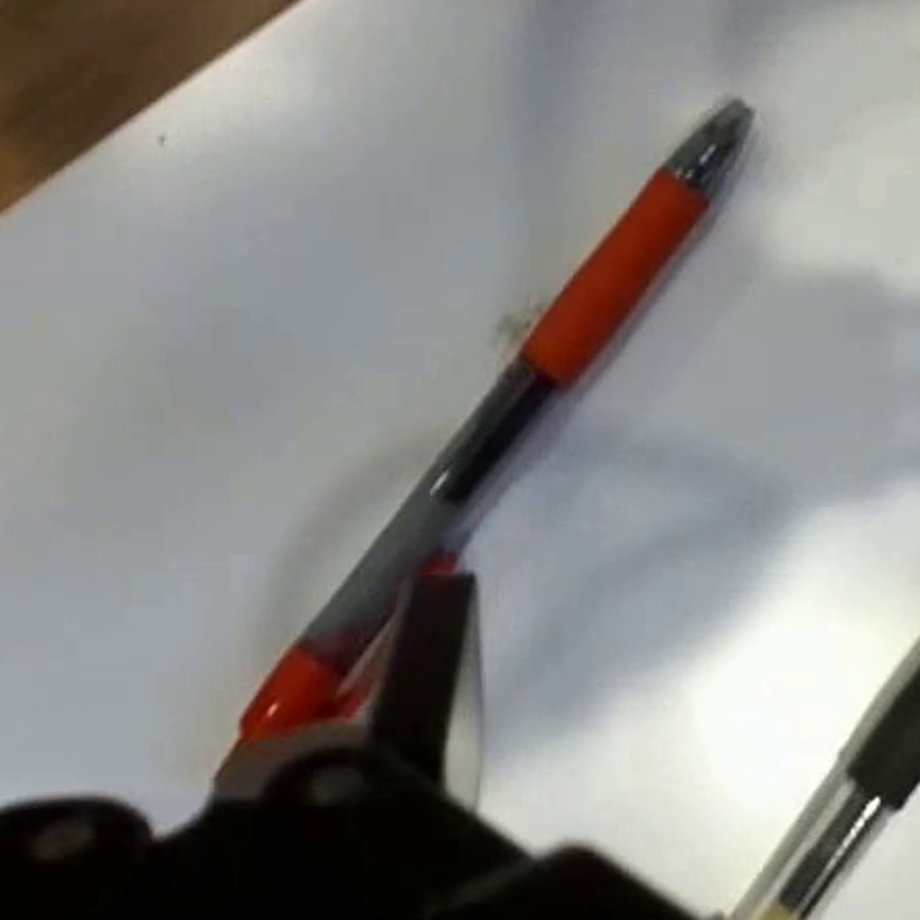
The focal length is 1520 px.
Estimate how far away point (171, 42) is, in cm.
103.3
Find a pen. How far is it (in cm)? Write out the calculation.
Pixel: (590, 308)
Opposite edges: (273, 736), (749, 107)
Span in the image = √((749 − 273)² + (736 − 107)²) = 789 px
Physical span ≈ 13.3 cm
Depth = focal length × physical span / span in the image = 1520 × 13.3 / 789 = 25.6 cm
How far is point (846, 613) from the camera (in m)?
0.267
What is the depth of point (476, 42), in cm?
26.0
